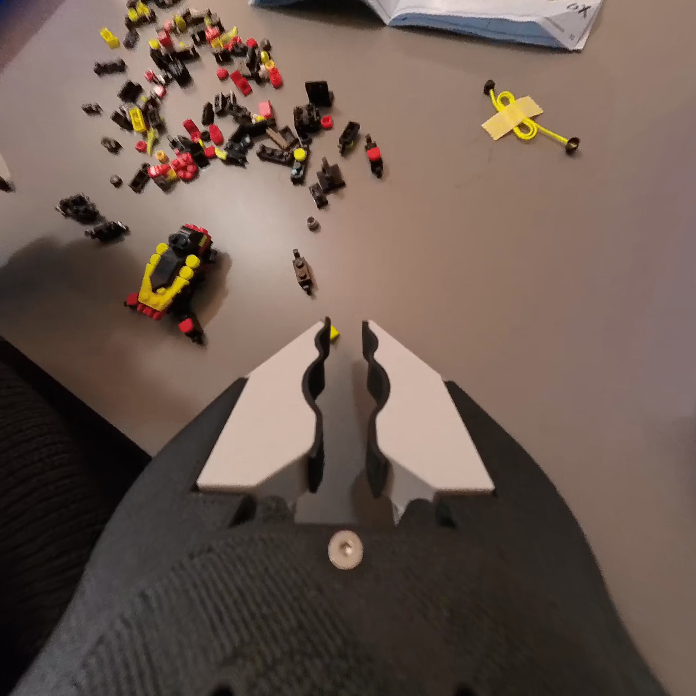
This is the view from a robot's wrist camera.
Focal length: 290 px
Prompt: Camera-wise, the surface at x=1, y=60 or the surface at x=597, y=142, which is closer? Reply in plain English.
Response: That would be the surface at x=597, y=142.

Prompt: So how far away from us is the surface at x=30, y=49 in this picture? Reply in plain English.
Response: 28.6 cm or so.

Prompt: Looking at this photo, what's the depth of the surface at x=168, y=157? Reply in plain English.
Response: Its depth is about 22.8 cm.

Prompt: Report the depth value at the surface at x=265, y=78. Reply in plain English.
Response: The surface at x=265, y=78 sits about 22.6 cm away.

Prompt: What's the 3D distance the surface at x=475, y=142 to the surface at x=678, y=497? Reply in plain English.
Response: I get 21.9 cm.

Prompt: Give the depth of the surface at x=475, y=142 relative to the camera. Reply in plain English.
Response: 18.7 cm.

Prompt: Can you estimate how far the surface at x=265, y=78 is from the surface at x=597, y=142? Reply in plain English.
Response: About 23.5 cm apart.

Prompt: In the actual world, the surface at x=168, y=157 is how far from the surface at x=1, y=60? Reply in plain English.
Response: Looks like 25.2 cm.

